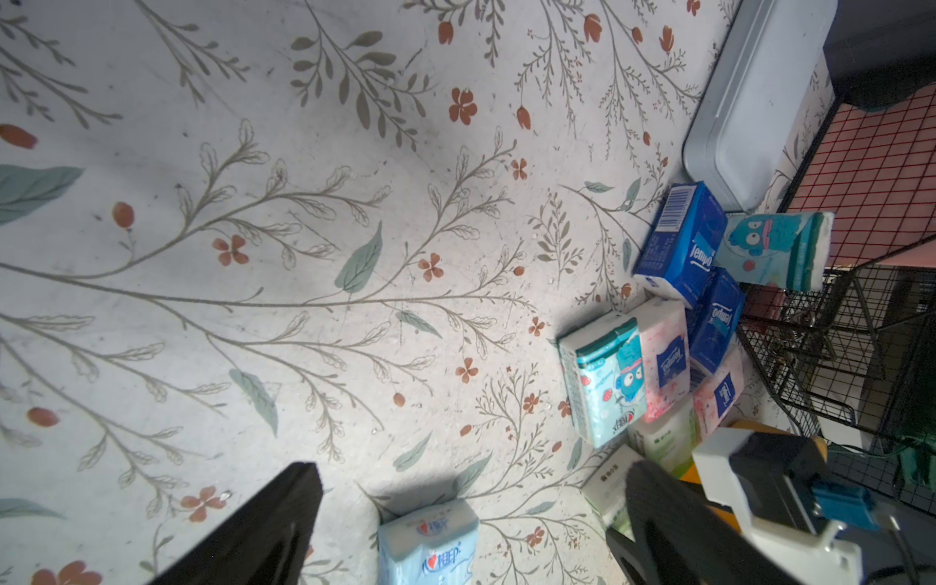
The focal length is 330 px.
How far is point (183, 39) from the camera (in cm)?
11.7
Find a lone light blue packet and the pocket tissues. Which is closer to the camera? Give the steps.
Lone light blue packet: pixel (427, 547), depth ≈ 16.6 cm
Pocket tissues: pixel (664, 355), depth ≈ 23.7 cm
Comparison: 16.6 < 23.7
Closer: lone light blue packet
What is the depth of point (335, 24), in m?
0.138
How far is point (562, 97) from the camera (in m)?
0.198
